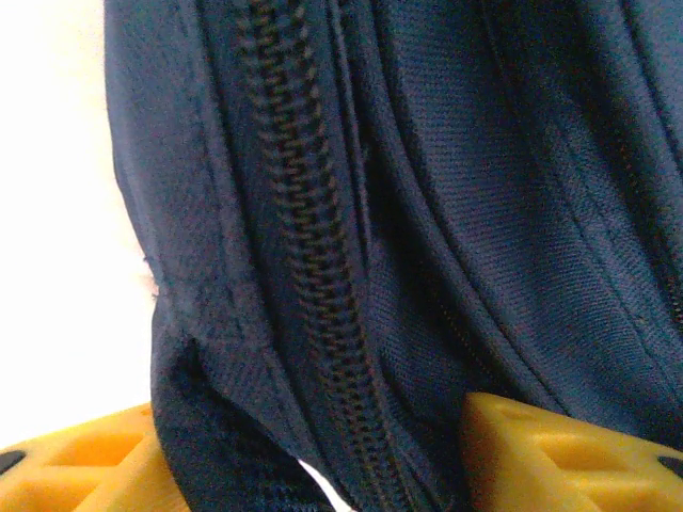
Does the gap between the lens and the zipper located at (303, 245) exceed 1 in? Yes
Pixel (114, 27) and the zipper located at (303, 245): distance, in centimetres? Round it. 4 cm
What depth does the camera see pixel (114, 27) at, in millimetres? 58 mm
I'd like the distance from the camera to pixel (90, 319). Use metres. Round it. 0.11 m
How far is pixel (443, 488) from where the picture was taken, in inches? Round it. 3 in
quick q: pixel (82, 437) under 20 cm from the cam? Yes
